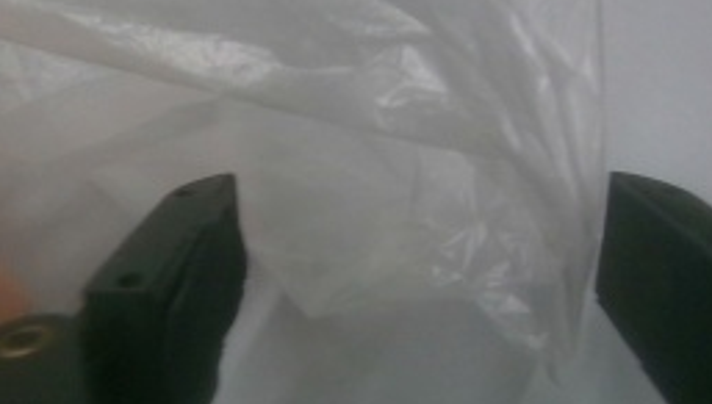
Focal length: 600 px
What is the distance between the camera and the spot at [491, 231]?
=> around 4.6 in
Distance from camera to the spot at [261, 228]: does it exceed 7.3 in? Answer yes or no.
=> no
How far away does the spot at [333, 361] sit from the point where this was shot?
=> around 4.8 in
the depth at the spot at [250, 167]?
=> around 5.1 in
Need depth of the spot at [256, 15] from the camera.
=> around 6.3 in
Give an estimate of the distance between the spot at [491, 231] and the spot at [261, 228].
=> around 1.8 in
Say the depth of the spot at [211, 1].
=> around 6.4 in
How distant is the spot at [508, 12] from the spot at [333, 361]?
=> around 4.1 in
